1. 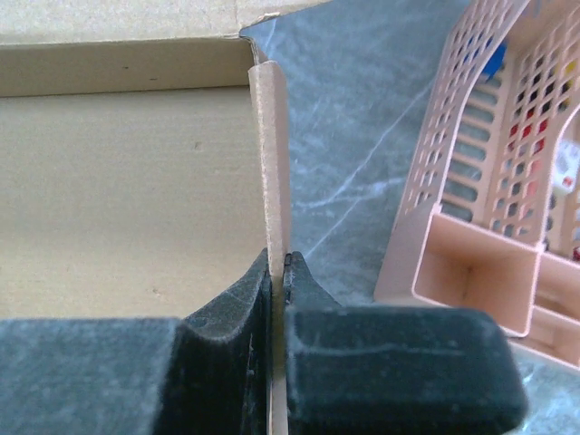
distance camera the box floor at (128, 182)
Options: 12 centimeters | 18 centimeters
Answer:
18 centimeters
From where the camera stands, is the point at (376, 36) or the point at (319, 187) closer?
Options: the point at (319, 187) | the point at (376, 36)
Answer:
the point at (319, 187)
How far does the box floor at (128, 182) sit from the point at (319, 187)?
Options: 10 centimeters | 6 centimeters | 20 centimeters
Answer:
20 centimeters
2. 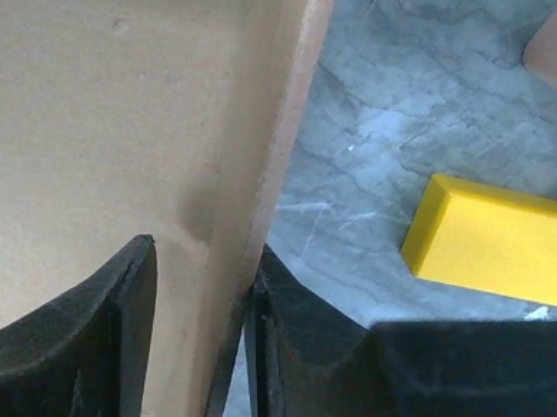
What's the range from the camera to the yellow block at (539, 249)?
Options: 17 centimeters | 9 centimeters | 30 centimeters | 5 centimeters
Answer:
17 centimeters
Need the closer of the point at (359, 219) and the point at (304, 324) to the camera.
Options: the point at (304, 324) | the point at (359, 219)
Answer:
the point at (304, 324)
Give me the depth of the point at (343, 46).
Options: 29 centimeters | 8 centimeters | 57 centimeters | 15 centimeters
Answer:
15 centimeters
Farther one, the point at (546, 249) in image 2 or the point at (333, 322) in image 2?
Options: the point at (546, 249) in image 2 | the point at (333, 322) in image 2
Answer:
the point at (546, 249) in image 2
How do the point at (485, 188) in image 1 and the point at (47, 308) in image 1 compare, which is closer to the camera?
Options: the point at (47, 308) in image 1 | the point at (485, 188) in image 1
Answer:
the point at (47, 308) in image 1
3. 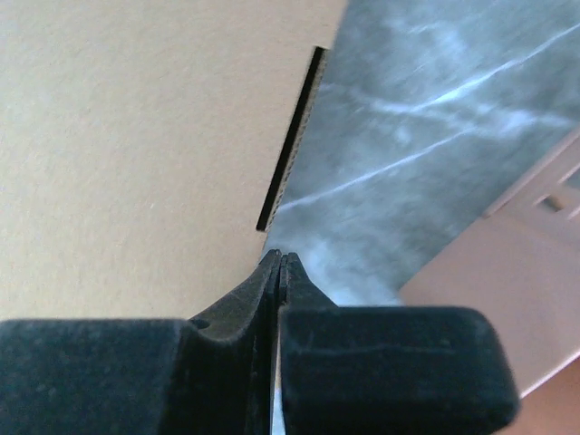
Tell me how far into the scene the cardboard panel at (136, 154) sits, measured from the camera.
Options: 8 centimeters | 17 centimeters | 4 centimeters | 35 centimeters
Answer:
17 centimeters
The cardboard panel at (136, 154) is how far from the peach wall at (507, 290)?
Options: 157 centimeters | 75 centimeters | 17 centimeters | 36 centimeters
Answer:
17 centimeters
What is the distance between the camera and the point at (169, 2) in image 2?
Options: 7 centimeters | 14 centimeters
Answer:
14 centimeters
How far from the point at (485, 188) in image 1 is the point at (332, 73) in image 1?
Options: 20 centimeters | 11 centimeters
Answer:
20 centimeters
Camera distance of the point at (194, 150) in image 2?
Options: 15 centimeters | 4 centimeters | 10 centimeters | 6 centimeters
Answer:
15 centimeters
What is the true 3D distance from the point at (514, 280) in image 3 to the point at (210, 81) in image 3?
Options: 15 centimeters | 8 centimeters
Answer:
15 centimeters
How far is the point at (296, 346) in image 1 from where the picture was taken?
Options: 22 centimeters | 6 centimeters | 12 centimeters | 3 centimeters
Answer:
3 centimeters
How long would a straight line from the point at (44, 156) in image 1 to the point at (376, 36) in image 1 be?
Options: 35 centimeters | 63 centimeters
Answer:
35 centimeters
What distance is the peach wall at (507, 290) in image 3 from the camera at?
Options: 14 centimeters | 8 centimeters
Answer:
14 centimeters
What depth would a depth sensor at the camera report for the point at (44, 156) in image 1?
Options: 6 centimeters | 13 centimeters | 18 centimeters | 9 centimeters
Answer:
18 centimeters
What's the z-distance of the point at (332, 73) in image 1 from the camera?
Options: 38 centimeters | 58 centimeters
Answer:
38 centimeters
